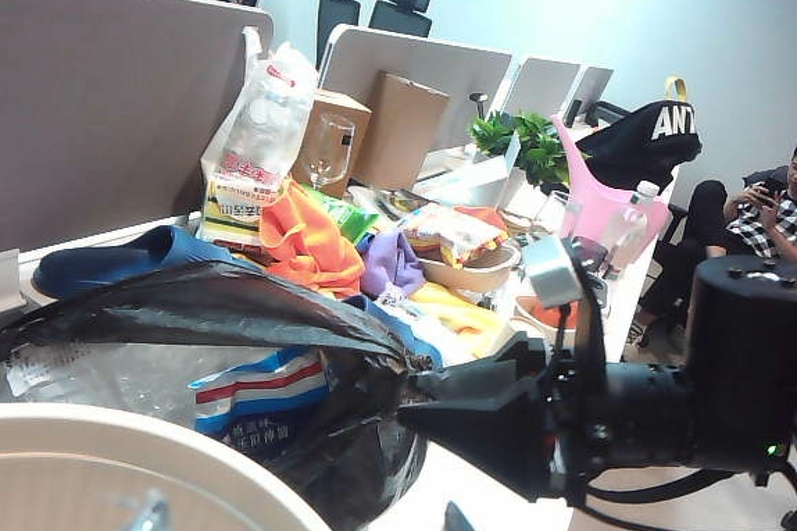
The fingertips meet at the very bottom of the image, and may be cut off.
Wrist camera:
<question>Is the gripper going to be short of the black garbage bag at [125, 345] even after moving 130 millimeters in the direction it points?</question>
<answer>Yes</answer>
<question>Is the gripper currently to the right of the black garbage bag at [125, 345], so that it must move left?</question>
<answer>Yes</answer>
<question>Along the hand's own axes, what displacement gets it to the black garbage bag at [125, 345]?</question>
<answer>Left 148 millimeters / down 161 millimeters / forward 269 millimeters</answer>
